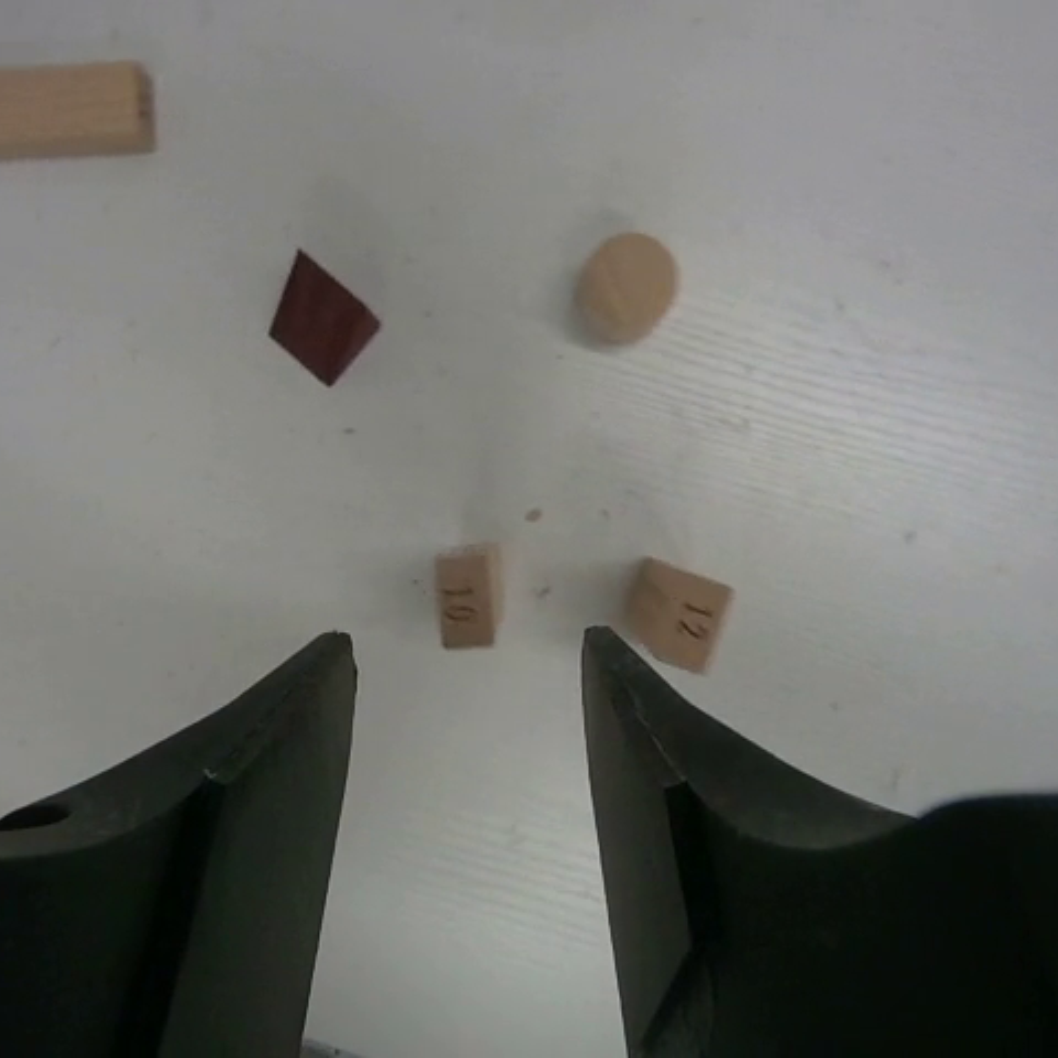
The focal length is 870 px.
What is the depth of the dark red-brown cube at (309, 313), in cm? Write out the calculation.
Physical size ≈ 3.2 cm
Edge pixels: (283, 291), (358, 356)
Size in pixels = √((358 - 283)² + (356 - 291)²) = 99 px
Distance = focal length · physical size / size in pixels = 870 · 3.2 / 99 = 28.1 cm
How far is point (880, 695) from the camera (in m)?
0.30
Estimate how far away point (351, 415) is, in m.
0.30
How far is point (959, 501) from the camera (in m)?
0.30
